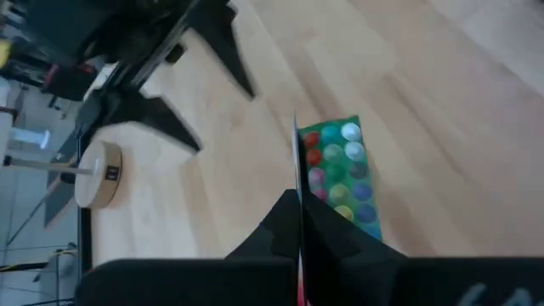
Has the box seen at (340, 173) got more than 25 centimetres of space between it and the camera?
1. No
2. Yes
1. No
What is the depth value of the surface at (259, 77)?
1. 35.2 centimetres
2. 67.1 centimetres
1. 35.2 centimetres
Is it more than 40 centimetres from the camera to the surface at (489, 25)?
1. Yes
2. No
2. No
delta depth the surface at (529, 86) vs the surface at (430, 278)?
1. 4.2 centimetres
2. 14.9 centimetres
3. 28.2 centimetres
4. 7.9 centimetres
2. 14.9 centimetres
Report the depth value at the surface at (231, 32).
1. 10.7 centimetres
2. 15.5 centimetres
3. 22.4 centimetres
3. 22.4 centimetres
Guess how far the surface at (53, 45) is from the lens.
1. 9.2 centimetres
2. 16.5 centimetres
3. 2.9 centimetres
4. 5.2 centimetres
2. 16.5 centimetres
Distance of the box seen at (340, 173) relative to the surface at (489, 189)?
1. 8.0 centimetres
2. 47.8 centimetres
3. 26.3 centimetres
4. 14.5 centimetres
4. 14.5 centimetres
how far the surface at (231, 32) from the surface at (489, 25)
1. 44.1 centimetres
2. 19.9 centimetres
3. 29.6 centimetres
2. 19.9 centimetres
